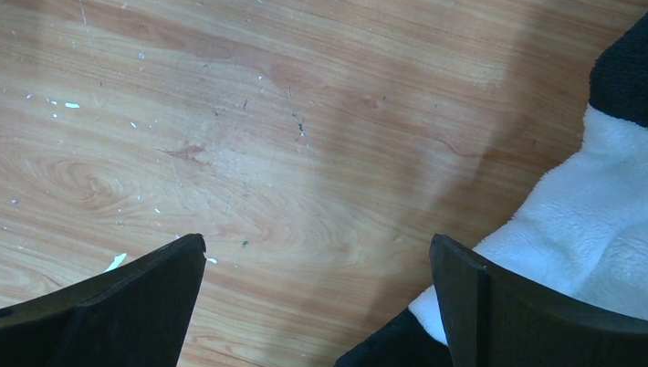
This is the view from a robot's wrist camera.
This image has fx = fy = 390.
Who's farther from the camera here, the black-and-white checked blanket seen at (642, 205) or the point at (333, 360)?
the point at (333, 360)
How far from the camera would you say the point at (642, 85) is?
around 13.4 centimetres
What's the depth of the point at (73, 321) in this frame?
around 7.5 centimetres
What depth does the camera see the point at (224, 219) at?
around 24.8 centimetres
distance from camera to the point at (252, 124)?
around 23.2 centimetres
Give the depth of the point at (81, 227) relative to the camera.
around 25.6 centimetres
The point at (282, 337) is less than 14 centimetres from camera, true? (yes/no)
no
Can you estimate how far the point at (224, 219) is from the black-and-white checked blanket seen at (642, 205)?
around 21.0 centimetres
